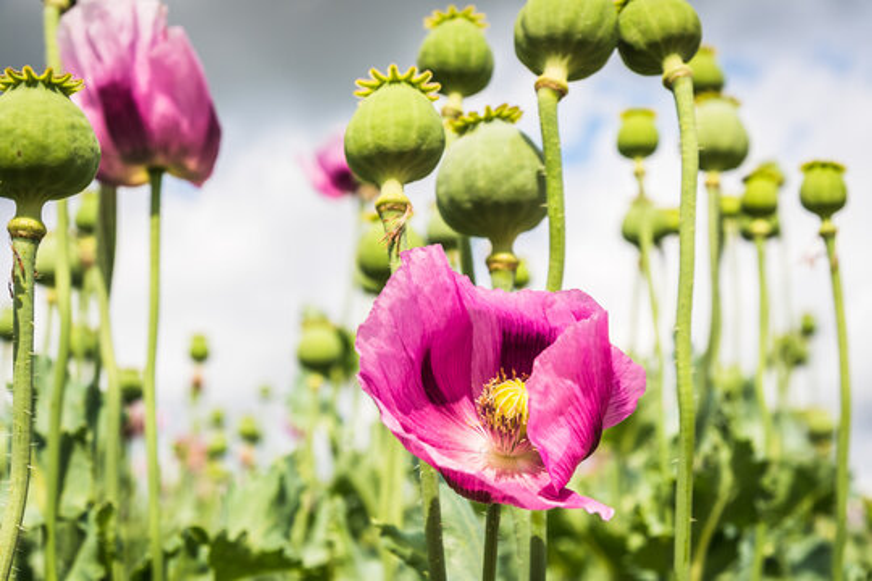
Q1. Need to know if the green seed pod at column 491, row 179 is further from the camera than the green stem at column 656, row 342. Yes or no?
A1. no

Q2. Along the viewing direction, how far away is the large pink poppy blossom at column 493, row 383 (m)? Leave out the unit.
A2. 0.502

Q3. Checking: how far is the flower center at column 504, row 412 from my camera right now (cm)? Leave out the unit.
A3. 48.5

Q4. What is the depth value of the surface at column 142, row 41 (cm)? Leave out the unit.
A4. 72.5

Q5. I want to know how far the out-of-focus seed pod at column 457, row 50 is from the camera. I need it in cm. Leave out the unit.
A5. 66.7

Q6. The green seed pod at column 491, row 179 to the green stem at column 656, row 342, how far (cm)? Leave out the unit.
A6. 35.5

